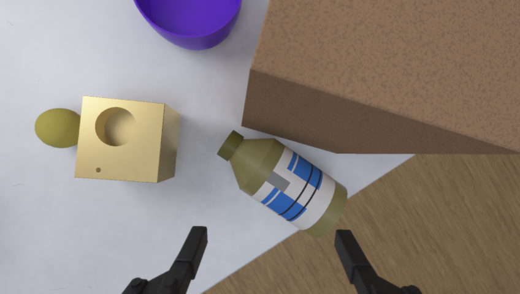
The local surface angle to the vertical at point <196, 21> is 90 degrees.
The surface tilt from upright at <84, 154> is 90 degrees.
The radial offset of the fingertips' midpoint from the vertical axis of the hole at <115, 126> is 14.8 cm.
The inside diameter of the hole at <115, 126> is 3.4 cm.
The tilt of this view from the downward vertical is 6 degrees.
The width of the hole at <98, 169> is 0.4 cm.
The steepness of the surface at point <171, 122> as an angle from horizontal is 90 degrees.
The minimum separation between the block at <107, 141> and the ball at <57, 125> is 1.9 cm.
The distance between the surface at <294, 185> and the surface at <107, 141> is 17.4 cm.
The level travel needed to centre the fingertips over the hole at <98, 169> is 14.6 cm.
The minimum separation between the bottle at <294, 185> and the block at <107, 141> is 4.7 cm.
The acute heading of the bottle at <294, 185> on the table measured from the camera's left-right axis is 34 degrees.
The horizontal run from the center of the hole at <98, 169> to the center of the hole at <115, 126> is 4.0 cm.
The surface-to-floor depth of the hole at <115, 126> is 1.5 cm.
